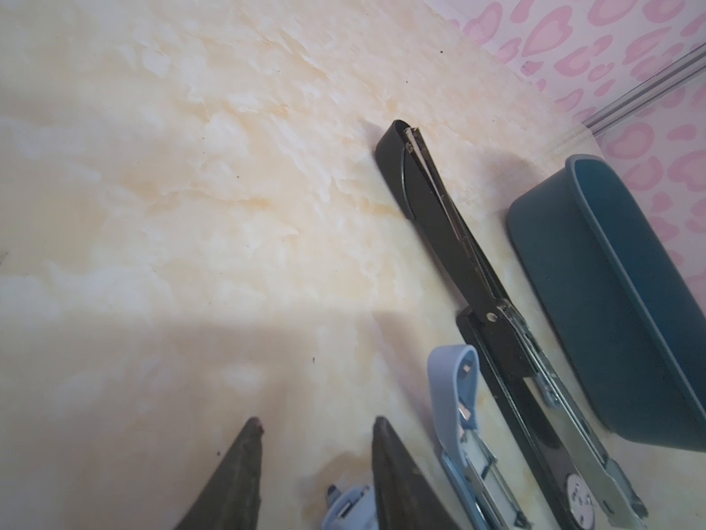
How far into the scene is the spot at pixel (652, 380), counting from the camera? approx. 24.7 cm
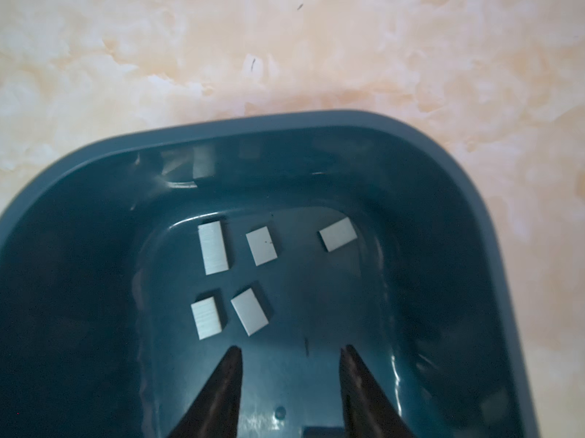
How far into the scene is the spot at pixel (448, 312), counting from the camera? approx. 9.8 cm
